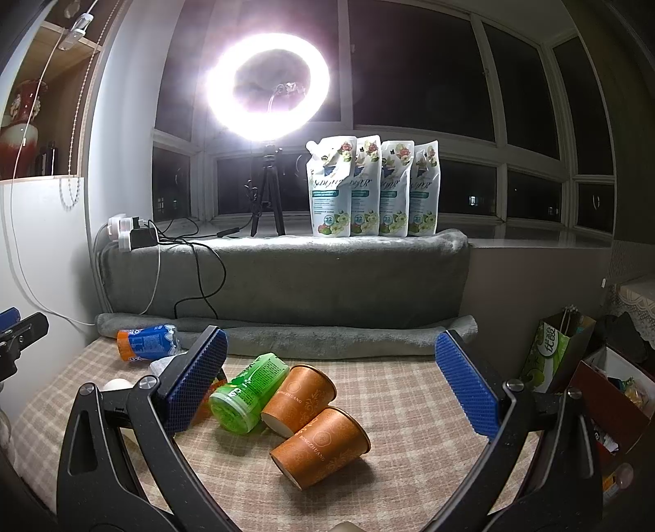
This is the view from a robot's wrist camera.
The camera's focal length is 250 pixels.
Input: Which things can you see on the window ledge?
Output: I can see a ring light on a small tripod, four white pouches and some cables.
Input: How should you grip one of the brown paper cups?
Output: Gently by its sides, without crushing it.
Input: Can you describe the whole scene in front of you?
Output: I'm looking at a checked cloth surface with two brown paper cups, a green bottle-like container and a bottle with a blue label lying on it. Behind them is a grey padded ledge, with four white pouches and a lit ring light on a tripod in front of dark windows. Blue-padded gripper jaws reach in from the bottom of the view.
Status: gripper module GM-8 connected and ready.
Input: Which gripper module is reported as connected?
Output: GM-8.
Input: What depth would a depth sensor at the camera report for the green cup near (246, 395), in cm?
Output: 25.6 cm.
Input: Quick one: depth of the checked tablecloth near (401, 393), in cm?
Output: 32.6 cm.
